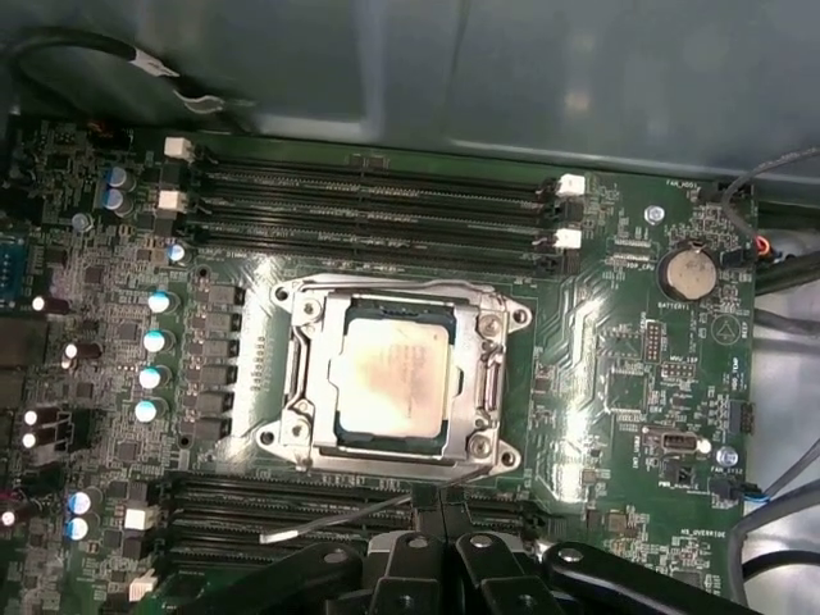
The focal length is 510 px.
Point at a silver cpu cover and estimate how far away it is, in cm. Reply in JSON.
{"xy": [393, 391], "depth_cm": 19.1}
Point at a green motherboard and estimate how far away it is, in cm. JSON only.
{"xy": [628, 417], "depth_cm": 20.1}
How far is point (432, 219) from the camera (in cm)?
20.3
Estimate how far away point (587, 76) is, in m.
0.145
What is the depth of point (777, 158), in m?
0.187
